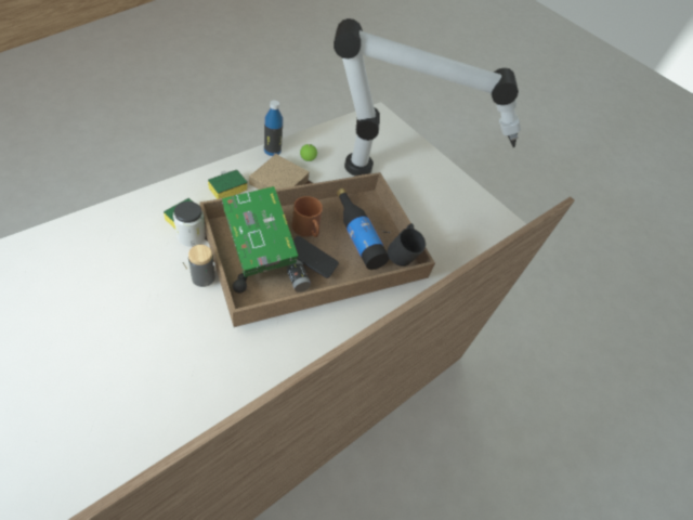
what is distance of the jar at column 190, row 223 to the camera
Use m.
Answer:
1.37 m.
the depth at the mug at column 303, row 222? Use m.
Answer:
1.48 m.
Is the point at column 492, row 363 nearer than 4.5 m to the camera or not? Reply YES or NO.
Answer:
YES.
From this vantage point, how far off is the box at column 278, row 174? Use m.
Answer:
1.63 m.
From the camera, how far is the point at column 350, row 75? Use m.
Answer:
1.47 m.
